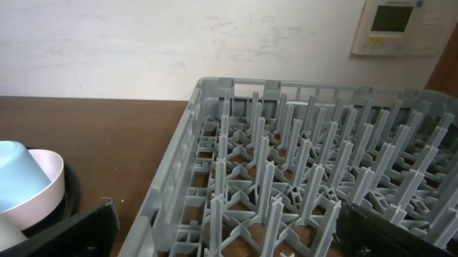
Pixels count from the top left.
### Along the approach axis, how far is the white bowl at pixel (24,215) ahead of the jaws?
Options: 3.8 cm | 6.7 cm | 2.1 cm | 12.1 cm
12.1 cm

### Current distance from fingertips to the light blue cup at pixel (24,180)?
Options: 28.5 cm | 16.4 cm | 49.5 cm
28.5 cm

### In the wrist camera image, what side-to-side and up-down translation aligns the tool tip with the white bowl at pixel (24,215)?
Options: 22.8 cm to the right and 12.6 cm down | 22.8 cm to the left and 12.6 cm down | 22.8 cm to the right and 12.6 cm up | 22.8 cm to the left and 12.6 cm up
22.8 cm to the left and 12.6 cm down

